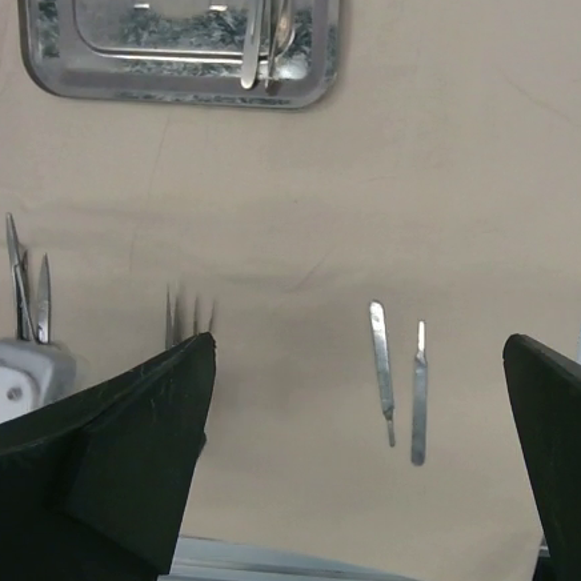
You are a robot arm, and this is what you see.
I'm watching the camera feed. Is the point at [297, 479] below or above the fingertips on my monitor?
below
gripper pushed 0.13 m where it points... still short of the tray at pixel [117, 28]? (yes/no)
yes
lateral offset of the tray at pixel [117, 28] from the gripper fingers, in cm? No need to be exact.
left 19 cm
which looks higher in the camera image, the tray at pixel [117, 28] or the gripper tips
the tray at pixel [117, 28]
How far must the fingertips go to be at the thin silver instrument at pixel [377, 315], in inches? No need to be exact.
~10 in
